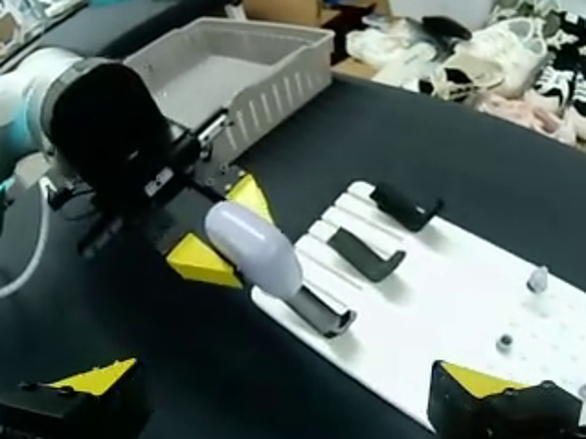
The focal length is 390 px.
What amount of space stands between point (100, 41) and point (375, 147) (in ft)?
3.892

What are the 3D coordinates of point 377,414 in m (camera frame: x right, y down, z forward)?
(0.061, 0.140, 0.249)

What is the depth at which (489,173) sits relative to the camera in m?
0.366

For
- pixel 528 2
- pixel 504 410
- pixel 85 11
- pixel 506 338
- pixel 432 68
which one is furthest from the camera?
pixel 85 11

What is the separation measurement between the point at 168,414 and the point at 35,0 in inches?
122.34

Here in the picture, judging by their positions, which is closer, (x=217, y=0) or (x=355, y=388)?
(x=355, y=388)

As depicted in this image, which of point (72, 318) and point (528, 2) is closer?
point (72, 318)

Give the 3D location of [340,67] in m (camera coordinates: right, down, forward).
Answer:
(0.136, -0.432, 1.034)

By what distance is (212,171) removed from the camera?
8.87 inches

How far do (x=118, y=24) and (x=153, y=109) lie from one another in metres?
1.317

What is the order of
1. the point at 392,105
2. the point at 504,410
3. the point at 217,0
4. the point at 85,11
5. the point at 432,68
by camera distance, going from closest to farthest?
the point at 504,410
the point at 392,105
the point at 432,68
the point at 217,0
the point at 85,11

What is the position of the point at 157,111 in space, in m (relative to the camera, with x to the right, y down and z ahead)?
(-0.088, -0.071, 0.234)

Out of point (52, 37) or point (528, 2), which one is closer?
point (528, 2)

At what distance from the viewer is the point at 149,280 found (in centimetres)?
38.0

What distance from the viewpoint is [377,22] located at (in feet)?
5.914

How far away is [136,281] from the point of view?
0.382m

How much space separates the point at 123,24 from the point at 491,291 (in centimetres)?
143.4

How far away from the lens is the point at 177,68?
26.74 inches

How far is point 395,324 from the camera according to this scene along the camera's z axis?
285 millimetres

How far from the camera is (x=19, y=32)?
2.232 m

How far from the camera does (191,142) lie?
234 mm

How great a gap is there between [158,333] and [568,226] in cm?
40.1

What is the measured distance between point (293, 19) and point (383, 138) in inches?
50.75
